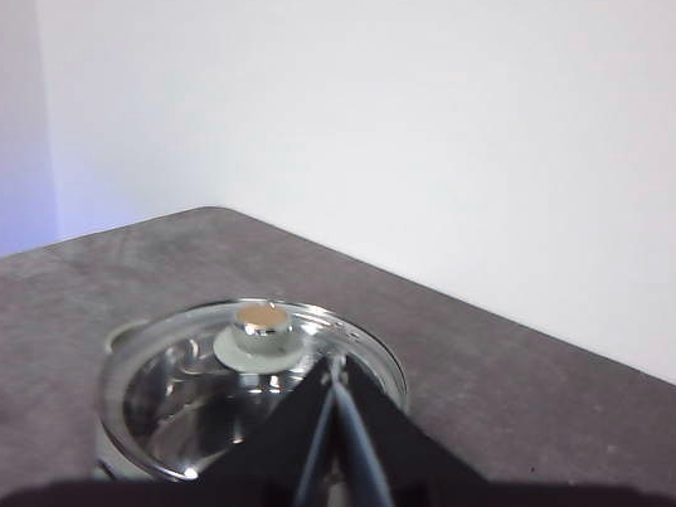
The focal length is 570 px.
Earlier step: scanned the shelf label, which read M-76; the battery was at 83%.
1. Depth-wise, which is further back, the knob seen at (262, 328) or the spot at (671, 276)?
spot at (671, 276)
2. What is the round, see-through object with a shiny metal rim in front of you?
A glass pot lid
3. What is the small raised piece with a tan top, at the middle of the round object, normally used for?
It is gripped to lift the cover off or put it back on.
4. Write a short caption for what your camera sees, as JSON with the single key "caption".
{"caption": "A gripper reaching toward a glass-lidded pot on a dark grey surface"}
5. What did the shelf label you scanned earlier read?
M-76
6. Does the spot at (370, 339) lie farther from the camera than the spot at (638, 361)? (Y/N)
N.
